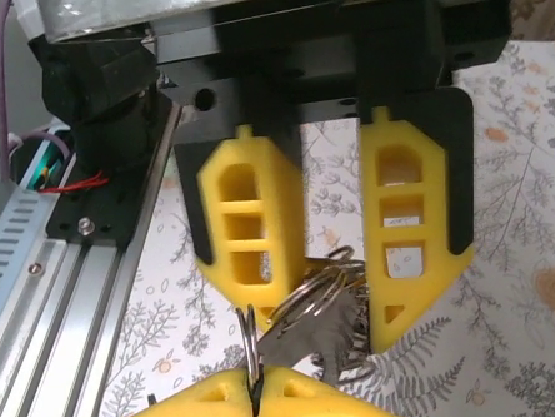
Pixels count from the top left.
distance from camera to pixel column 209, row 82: 133 mm
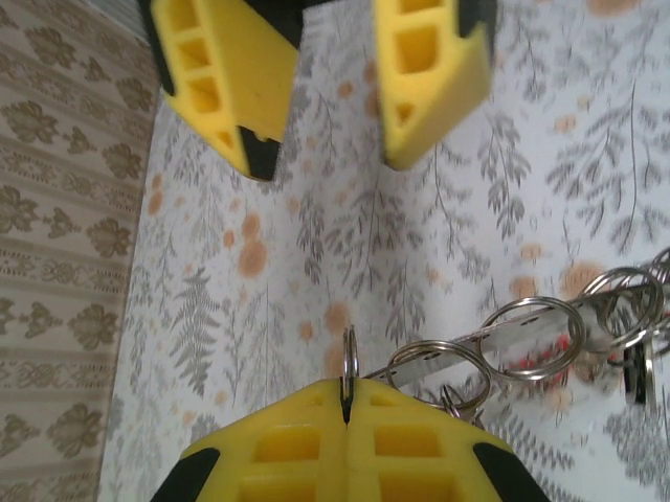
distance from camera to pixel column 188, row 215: 566 mm
